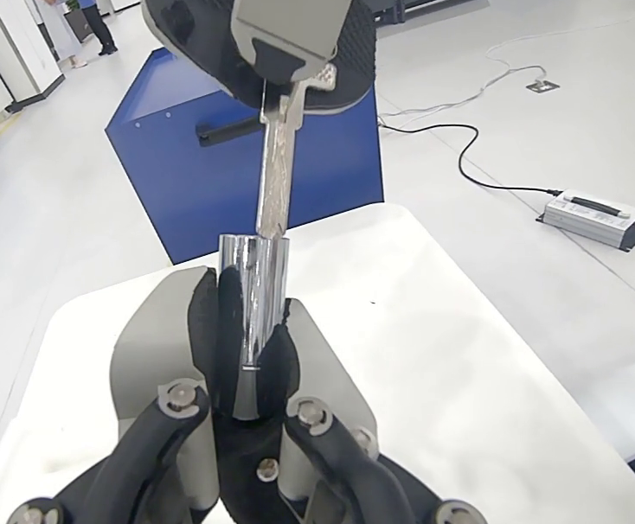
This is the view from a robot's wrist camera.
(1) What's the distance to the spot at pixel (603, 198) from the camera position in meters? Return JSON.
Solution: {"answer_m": 1.652}
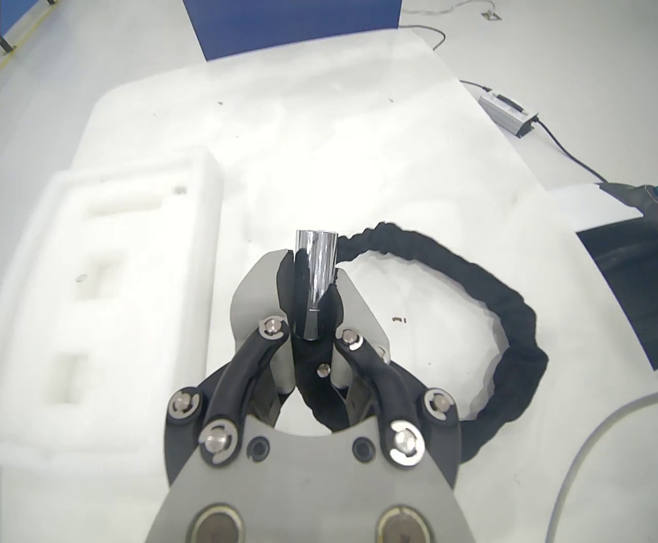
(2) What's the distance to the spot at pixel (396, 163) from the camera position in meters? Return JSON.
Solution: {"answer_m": 0.294}
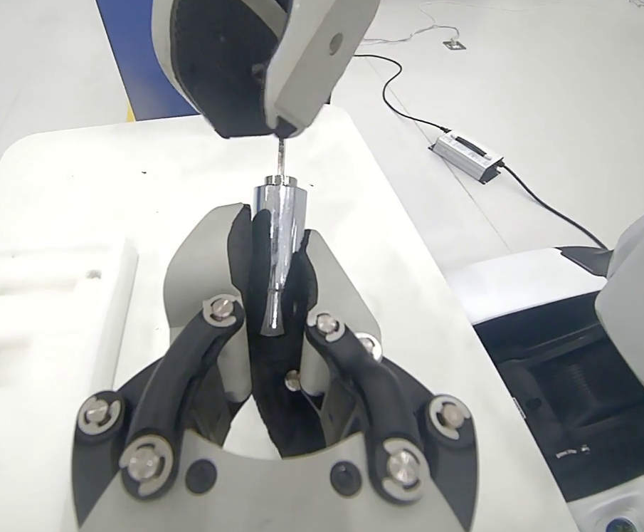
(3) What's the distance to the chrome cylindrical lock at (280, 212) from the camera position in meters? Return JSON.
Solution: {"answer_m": 0.109}
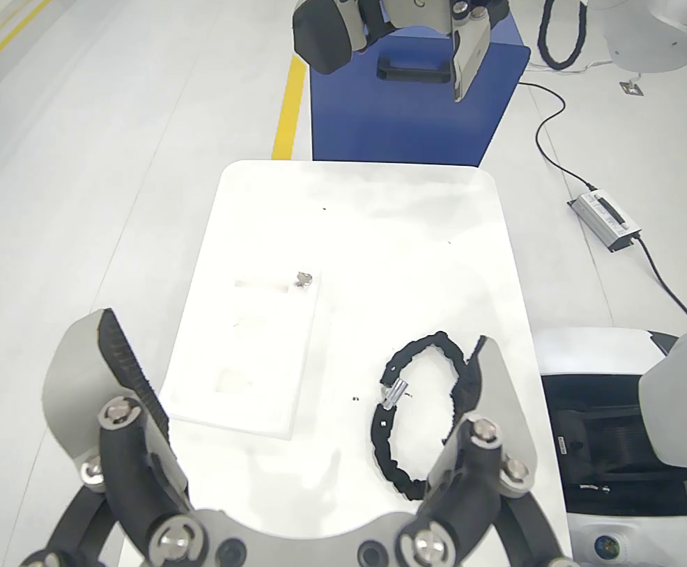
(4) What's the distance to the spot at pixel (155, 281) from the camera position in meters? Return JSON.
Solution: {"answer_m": 1.302}
